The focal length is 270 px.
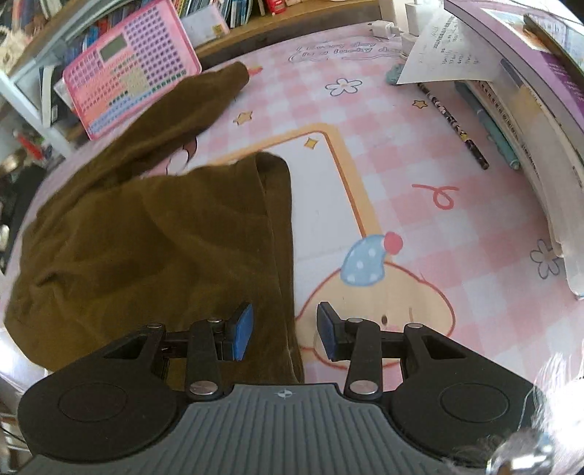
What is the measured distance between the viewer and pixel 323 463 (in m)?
0.036

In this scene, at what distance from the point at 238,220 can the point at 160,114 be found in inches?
9.86

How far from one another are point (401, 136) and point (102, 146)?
563mm

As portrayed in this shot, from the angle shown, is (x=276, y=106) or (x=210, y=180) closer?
(x=210, y=180)

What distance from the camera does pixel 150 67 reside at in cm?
42.4

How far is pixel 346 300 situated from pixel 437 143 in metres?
0.161

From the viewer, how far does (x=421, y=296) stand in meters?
0.154

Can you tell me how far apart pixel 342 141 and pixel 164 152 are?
23.0cm

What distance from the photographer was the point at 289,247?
178 millimetres

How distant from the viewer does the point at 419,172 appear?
0.195m

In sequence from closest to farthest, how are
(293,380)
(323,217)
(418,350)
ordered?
(418,350) < (293,380) < (323,217)

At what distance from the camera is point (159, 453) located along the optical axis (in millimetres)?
35

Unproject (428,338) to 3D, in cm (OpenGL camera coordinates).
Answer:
(4.8, -3.2, -7.8)

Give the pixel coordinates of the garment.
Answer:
(146, 238)

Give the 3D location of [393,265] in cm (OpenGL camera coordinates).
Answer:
(7.2, -1.4, -17.0)

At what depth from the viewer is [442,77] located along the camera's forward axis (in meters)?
0.186

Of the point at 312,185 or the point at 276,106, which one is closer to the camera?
the point at 312,185

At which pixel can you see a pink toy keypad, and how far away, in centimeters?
(128, 66), 41.4 centimeters

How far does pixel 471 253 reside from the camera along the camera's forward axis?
0.154m
